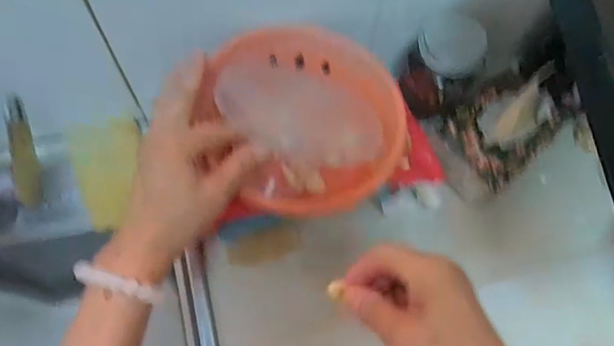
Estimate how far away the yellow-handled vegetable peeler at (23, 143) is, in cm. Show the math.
Opposite edges: (14, 93), (30, 207)
Real size: about 10.2 cm
Apparent size = sqrt((30 - 14)^2 + (207 - 93)^2) = 115 px
Focal length: about 480 px
Distance = focal length * real size / apparent size = 480 * 10.2 / 115 = 42.6 cm
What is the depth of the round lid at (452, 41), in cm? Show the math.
Opposite edges: (417, 45), (487, 45)
Real size: about 7.3 cm
Apparent size = 487 - 417 = 70 px
Distance = focal length * real size / apparent size = 480 * 7.3 / 70 = 50.1 cm
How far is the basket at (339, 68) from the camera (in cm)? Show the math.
Opposite edges: (193, 118), (406, 118)
Real size: about 19.6 cm
Apparent size = 406 - 193 = 213 px
Distance = focal length * real size / apparent size = 480 * 19.6 / 213 = 44.2 cm
